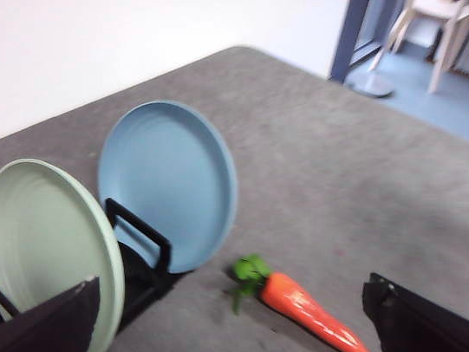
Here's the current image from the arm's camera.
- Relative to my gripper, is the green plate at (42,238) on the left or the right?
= left
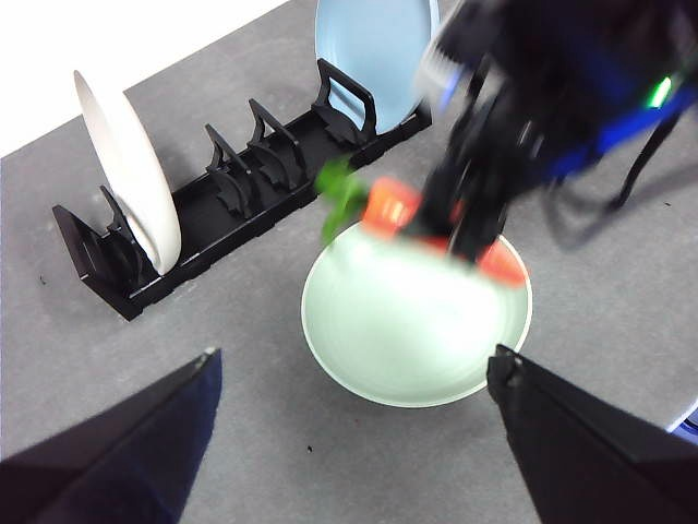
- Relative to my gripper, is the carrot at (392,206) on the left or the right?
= right
